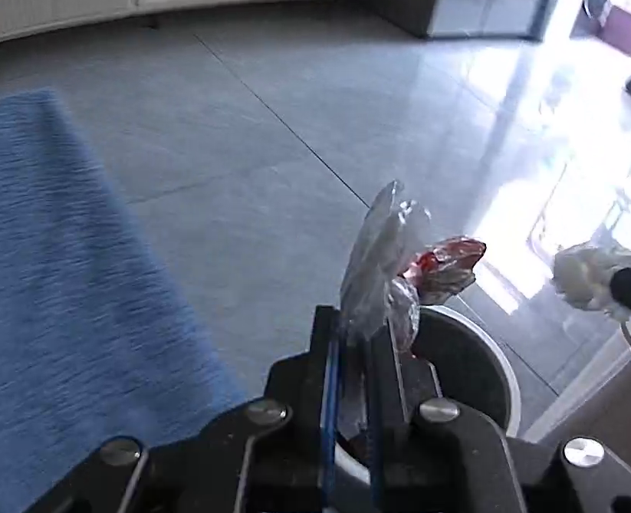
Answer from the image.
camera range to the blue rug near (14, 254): 28 cm.
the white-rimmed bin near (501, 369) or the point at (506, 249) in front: The white-rimmed bin near (501, 369).
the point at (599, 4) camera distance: 248 cm.
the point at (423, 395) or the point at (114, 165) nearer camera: The point at (423, 395).
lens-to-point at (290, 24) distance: 181 cm.
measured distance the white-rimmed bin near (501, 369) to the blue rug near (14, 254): 50 cm.
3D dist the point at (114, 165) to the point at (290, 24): 113 cm.
